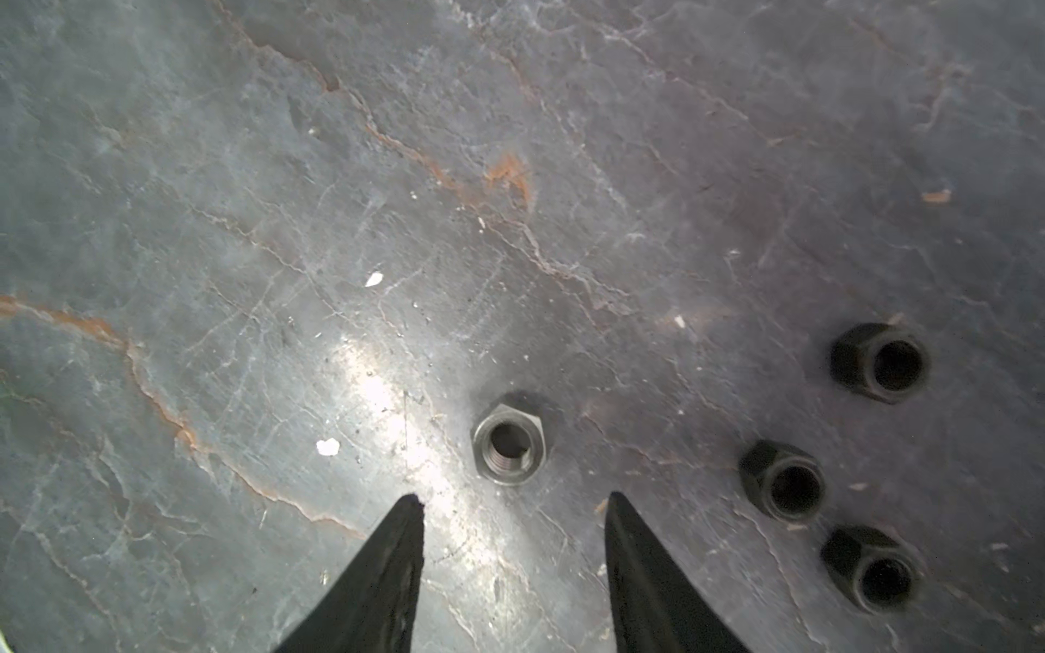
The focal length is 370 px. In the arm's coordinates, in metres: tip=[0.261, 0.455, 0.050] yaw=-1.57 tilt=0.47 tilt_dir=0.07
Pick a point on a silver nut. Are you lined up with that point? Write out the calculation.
Silver nut: at (509, 447)
Spot straight below the gripper: (518, 478)
Offset right in the picture ≈ -0.004 m
Offset up in the picture ≈ 0.008 m
Picture right, in the arm's axes = (cos(yaw), sin(yaw)) = (cos(-1.57), sin(-1.57)) = (0.001, -1.000)
Picture up, in the arm's axes = (-sin(yaw), cos(yaw)) = (1.000, 0.001)
Move = offset right × picture right + offset up × picture up = -0.004 × (0.001, -1.000) + 0.008 × (1.000, 0.001) = (0.008, 0.004) m
Target = tip + move = (0.261, 0.455) + (0.008, 0.004) = (0.269, 0.459) m
Distance to move = √(0.008² + 0.004²) = 0.009 m
Lined up (within 0.02 m)? 0.009 < 0.02, so yes
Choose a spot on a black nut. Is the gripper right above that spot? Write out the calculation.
Black nut: at (781, 474)
Spot straight below the gripper: (518, 478)
Offset right in the picture ≈ 0.086 m
Offset up in the picture ≈ 0.003 m
Picture right, in the arm's axes = (cos(yaw), sin(yaw)) = (cos(-1.57), sin(-1.57)) = (0.001, -1.000)
Picture up, in the arm's axes = (-sin(yaw), cos(yaw)) = (1.000, 0.001)
Move = offset right × picture right + offset up × picture up = 0.086 × (0.001, -1.000) + 0.003 × (1.000, 0.001) = (0.003, -0.086) m
Target = tip + move = (0.261, 0.455) + (0.003, -0.086) = (0.264, 0.369) m
Distance to move = √(0.003² + (-0.086)²) = 0.086 m
Lined up (within 0.02 m)? 0.086 ≥ 0.02, so no
